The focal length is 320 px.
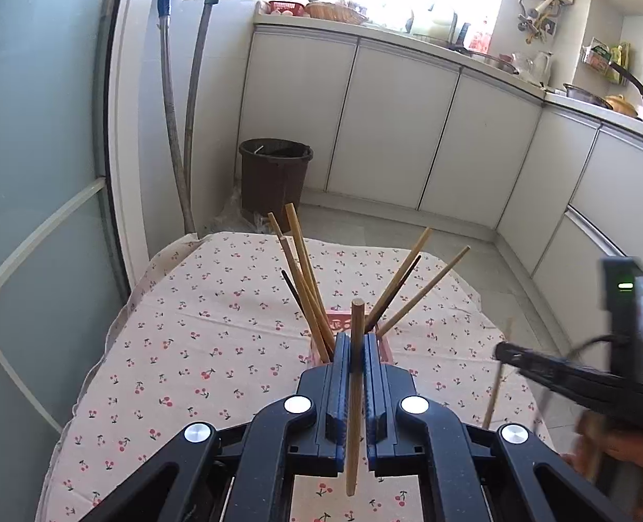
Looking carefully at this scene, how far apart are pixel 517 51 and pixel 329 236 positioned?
150.0 centimetres

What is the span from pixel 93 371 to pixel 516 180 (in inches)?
60.06

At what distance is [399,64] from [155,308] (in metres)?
1.108

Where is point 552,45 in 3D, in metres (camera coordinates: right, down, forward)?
(1.278, -1.273, 1.162)

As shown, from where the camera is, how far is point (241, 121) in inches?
46.27

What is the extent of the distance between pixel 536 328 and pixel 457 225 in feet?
1.995

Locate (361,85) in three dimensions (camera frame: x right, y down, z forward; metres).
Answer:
(0.134, -0.654, 1.062)

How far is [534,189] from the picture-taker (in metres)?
1.054

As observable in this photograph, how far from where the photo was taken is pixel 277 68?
3.436ft

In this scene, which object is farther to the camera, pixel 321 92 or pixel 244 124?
pixel 244 124

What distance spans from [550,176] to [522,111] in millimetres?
309

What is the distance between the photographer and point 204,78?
773 millimetres

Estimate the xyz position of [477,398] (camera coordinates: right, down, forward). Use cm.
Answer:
(21.2, 19.2, 37.7)

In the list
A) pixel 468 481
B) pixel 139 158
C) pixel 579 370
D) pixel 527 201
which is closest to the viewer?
pixel 468 481

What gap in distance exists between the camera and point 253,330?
1.423ft

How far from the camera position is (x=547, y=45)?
46.17 inches

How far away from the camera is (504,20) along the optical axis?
3.861 ft

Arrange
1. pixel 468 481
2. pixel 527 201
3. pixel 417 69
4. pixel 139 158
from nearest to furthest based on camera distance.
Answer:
pixel 468 481 → pixel 139 158 → pixel 417 69 → pixel 527 201

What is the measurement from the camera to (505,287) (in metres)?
1.105

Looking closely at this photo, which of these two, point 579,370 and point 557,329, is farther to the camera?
point 557,329

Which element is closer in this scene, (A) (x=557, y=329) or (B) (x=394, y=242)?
(A) (x=557, y=329)

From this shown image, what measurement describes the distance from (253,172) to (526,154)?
43.91 inches

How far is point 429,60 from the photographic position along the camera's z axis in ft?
3.192
